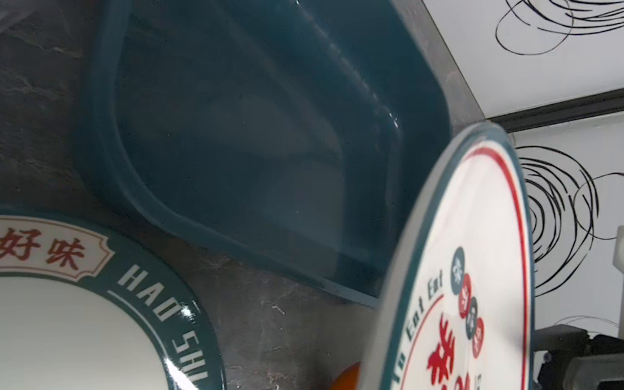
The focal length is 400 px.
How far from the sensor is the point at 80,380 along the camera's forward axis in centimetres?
19.9

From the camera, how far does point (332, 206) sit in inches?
15.11

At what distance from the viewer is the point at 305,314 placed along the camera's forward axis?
34.4 centimetres

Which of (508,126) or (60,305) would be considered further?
(508,126)

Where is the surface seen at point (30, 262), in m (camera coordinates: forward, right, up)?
(0.181, -0.119, -0.028)

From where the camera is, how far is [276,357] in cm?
31.3

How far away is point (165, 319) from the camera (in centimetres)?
22.0

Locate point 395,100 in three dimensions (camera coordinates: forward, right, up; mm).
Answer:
(466, 97, 97)

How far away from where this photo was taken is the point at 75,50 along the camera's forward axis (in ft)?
0.767

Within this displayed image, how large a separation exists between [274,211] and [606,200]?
2.297 feet

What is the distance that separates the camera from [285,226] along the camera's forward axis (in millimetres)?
330

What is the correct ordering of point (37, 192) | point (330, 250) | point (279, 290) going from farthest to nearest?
point (330, 250)
point (279, 290)
point (37, 192)

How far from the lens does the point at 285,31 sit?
35.6 cm

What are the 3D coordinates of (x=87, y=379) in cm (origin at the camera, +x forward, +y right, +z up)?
(20.1, -11.1, -8.7)

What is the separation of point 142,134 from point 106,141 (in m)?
0.086

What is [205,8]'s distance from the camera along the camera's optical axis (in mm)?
294

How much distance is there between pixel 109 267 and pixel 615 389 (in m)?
0.282

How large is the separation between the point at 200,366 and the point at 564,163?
815 millimetres

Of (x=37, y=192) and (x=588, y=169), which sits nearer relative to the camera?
(x=37, y=192)

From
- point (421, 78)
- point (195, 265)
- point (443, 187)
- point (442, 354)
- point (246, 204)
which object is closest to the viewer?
point (443, 187)

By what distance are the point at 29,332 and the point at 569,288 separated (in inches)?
31.33
